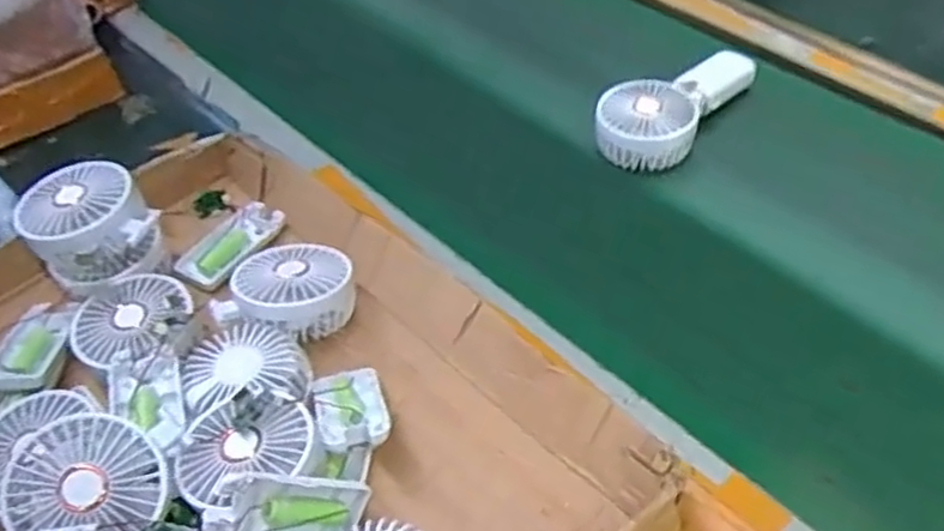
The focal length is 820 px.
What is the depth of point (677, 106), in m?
0.734
